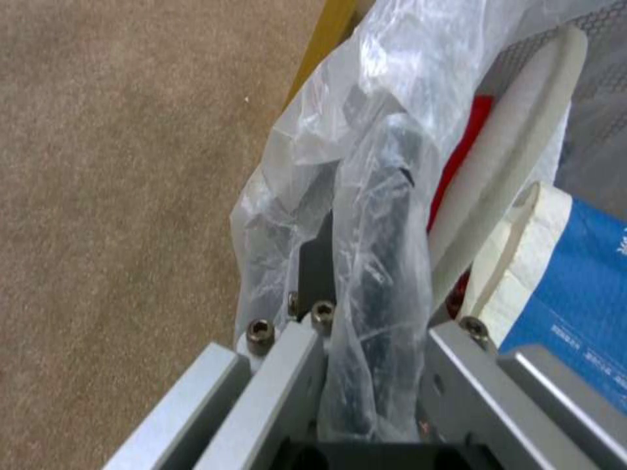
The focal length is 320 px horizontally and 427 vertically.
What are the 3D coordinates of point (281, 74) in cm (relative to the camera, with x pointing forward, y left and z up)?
(55.5, 5.3, 21.2)

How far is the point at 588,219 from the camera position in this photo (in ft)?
0.421

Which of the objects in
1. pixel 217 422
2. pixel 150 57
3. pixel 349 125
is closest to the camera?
pixel 217 422

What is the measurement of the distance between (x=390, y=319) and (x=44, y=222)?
0.394 m

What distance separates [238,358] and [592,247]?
14.3 cm

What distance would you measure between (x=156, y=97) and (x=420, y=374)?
460mm

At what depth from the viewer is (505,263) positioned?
0.441ft

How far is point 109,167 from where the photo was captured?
38.2cm

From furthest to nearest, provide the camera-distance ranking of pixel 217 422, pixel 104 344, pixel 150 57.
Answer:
pixel 150 57
pixel 104 344
pixel 217 422

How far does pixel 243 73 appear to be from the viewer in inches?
20.35

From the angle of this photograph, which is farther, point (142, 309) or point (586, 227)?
point (142, 309)

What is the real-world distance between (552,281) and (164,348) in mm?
345

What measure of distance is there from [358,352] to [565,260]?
10.2cm

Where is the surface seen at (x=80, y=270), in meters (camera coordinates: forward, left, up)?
(0.336, 0.246, -0.027)

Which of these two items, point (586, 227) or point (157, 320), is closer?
point (586, 227)

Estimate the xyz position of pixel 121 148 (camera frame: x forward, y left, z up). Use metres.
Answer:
(0.395, 0.238, 0.083)

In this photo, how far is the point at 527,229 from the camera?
13.1 centimetres

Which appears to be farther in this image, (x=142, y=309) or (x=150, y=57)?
(x=150, y=57)

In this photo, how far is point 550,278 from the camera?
13.2 cm

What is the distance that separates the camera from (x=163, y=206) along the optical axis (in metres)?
0.393

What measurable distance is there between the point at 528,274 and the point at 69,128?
46.4cm

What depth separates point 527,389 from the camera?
0.075m

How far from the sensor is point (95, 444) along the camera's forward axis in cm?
29.9
